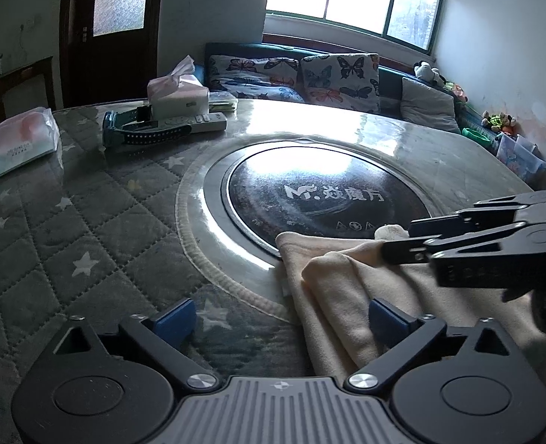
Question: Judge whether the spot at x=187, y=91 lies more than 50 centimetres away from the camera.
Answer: No.

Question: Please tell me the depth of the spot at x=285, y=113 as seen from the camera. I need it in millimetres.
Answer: Around 492 millimetres.

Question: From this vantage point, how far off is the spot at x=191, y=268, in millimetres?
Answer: Around 187 millimetres.

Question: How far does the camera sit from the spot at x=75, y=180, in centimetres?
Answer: Around 25.3 centimetres.

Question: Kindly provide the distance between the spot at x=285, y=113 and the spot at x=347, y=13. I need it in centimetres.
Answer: Around 277.7 centimetres.

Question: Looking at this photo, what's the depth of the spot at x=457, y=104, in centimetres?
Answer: Around 207.5 centimetres.

